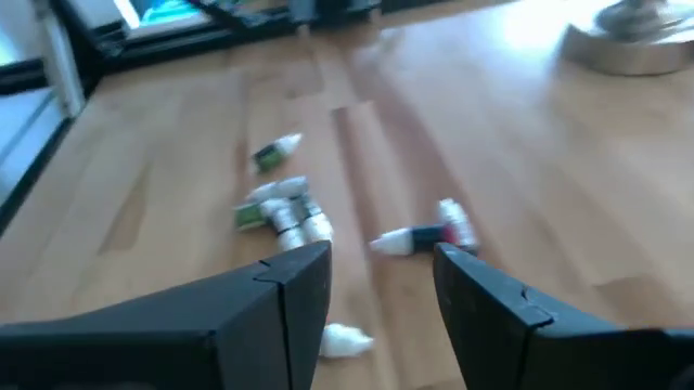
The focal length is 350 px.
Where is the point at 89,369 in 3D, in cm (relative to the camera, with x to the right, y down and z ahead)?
(-2.7, 1.8, 3.6)

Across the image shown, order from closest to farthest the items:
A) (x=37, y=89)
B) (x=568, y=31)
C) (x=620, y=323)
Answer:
1. (x=620, y=323)
2. (x=568, y=31)
3. (x=37, y=89)

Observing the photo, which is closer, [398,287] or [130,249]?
[398,287]

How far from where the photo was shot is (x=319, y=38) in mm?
506

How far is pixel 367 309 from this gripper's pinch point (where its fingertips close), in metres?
0.128

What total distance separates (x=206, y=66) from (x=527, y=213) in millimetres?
457

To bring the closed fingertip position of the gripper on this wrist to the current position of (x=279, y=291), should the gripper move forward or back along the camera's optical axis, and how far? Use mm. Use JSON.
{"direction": "back", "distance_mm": 43}

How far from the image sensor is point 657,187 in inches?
10.09

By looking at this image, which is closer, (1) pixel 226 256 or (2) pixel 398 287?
(2) pixel 398 287

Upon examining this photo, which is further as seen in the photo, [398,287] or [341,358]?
[398,287]

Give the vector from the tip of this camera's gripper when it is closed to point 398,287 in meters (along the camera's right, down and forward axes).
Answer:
(0.019, 0.043, 0.123)

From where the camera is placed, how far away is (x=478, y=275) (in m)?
0.080

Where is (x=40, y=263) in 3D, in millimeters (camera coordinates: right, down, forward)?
(-260, 57, 287)

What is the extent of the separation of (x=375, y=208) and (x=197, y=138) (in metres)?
0.223

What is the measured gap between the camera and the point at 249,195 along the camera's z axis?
1.011 ft

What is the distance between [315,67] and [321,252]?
398 mm

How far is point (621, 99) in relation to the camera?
1.077 ft

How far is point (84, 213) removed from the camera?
32.2 centimetres

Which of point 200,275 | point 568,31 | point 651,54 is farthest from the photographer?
point 568,31

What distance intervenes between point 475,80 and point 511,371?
36.8 centimetres

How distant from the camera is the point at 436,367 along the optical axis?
7.73 inches

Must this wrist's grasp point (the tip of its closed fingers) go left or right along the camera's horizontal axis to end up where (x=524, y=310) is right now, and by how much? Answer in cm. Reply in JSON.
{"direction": "right", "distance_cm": 2.0}

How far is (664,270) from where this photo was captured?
8.47 inches

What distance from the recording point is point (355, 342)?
20.2 centimetres

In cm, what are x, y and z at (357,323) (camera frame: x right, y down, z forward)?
(0.2, 8.1, 21.9)

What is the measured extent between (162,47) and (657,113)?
24.18 inches

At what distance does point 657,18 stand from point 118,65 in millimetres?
668
